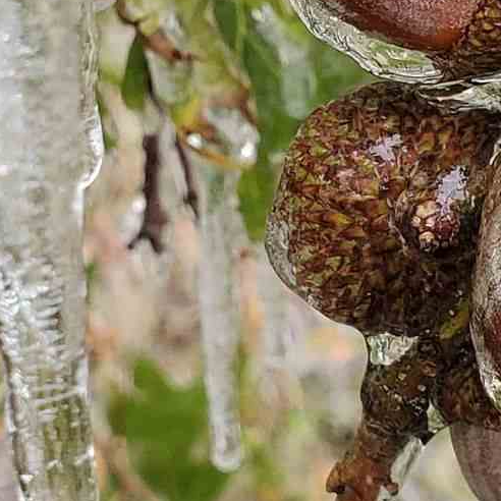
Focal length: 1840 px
What is the true length of the icicle @ 220,304, not its size in pixels? Round it.
=> 0.02 m
Along the viewing direction, how far away is the icicle @ 220,304? Round it.
=> 0.13 m
